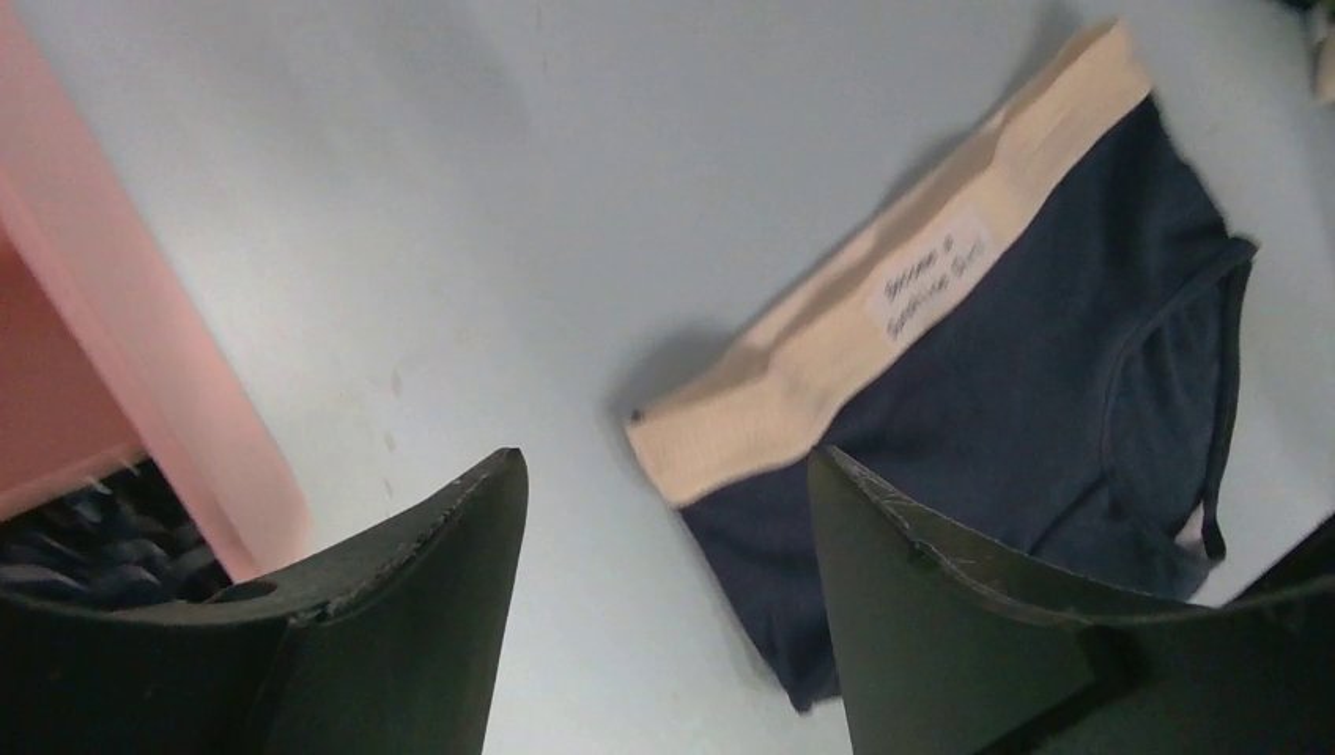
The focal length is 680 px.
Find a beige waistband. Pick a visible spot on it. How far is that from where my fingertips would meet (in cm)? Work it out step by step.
Where the fingertips would meet: at (665, 465), depth ≈ 14.9 cm
Beige waistband: at (743, 420), depth ≈ 24.3 cm
Ahead = object depth - fingertip depth = 24.3 - 14.9 = 9.4 cm
Right of the fingertips ≈ 2.7 cm
Down from the fingertips ≈ -0.4 cm
Distance = √(ahead² + right² + down²) = √(9.4² + 2.7² + (-0.4)²) = 9.8 cm
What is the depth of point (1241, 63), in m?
0.319
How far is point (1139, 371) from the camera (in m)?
0.318
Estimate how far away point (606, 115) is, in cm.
23.3
